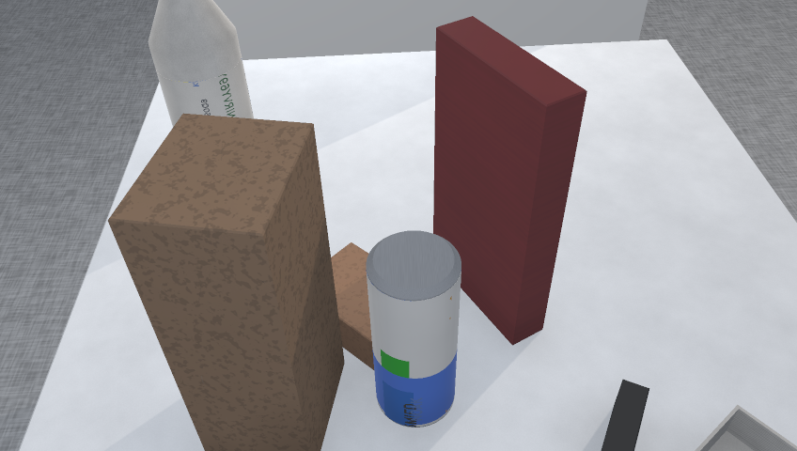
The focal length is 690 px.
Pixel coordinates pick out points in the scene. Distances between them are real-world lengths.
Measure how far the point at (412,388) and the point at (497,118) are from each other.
Approx. 6.7 inches.
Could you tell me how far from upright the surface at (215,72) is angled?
Approx. 0°.
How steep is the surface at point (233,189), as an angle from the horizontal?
Approx. 0°.
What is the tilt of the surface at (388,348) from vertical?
Approx. 0°.
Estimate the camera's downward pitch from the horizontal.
Approx. 43°.
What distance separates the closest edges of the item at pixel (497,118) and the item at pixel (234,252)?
Approx. 4.3 inches.
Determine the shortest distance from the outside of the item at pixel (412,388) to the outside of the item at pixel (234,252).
Approx. 1.1 inches.
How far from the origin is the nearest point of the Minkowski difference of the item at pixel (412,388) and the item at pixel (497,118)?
Approx. 2.2 inches.
